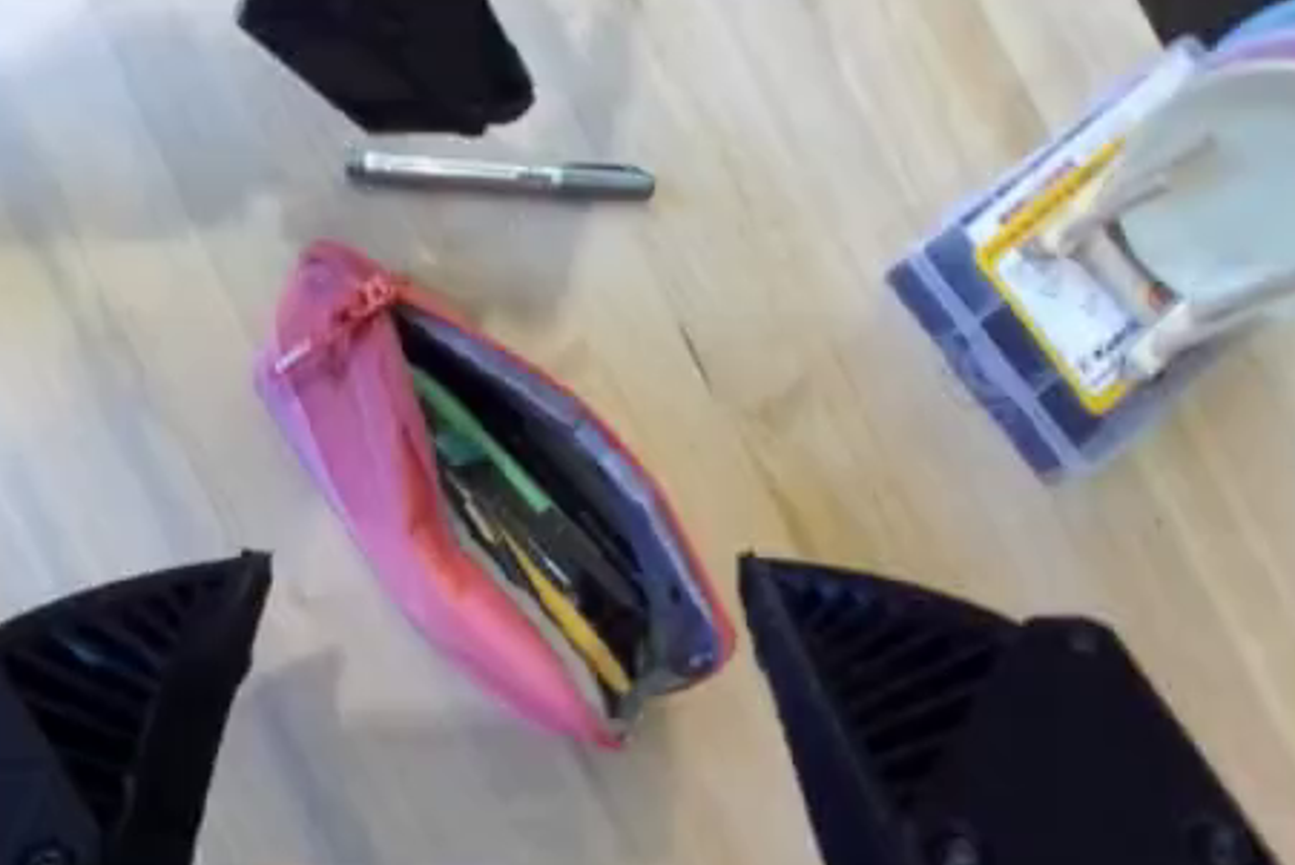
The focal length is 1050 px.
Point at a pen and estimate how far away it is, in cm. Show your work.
Location: (377, 168)
Endpoints: (348, 167), (652, 184)
Apparent size = sqrt((652 - 348)**2 + (184 - 167)**2) = 304 px
Physical size ~ 14.0 cm
Distance = focal length * physical size / apparent size = 1050 * 14.0 / 304 = 48.4 cm
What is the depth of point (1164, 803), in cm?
11.2
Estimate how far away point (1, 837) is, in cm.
11.1
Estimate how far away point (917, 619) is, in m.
0.15
